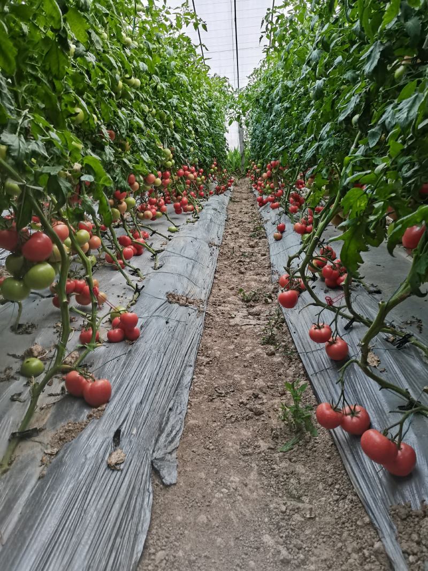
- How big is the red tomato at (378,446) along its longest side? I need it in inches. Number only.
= 3
